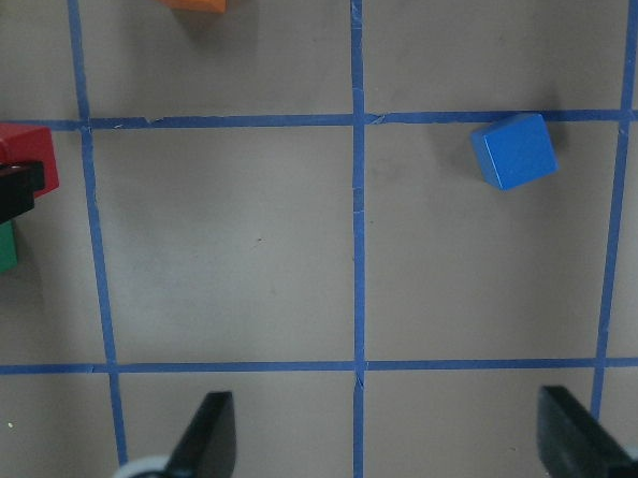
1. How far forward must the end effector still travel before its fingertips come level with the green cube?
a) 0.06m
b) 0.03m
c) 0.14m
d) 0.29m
d) 0.29m
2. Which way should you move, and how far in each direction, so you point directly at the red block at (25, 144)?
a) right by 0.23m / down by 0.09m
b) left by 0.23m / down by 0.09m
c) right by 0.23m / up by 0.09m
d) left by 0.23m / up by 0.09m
d) left by 0.23m / up by 0.09m
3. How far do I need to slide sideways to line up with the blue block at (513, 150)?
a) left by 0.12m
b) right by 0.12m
b) right by 0.12m
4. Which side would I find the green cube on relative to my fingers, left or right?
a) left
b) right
a) left
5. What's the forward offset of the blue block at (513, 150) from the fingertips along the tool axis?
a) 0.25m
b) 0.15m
a) 0.25m
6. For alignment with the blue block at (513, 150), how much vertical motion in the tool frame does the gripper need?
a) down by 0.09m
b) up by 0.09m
b) up by 0.09m
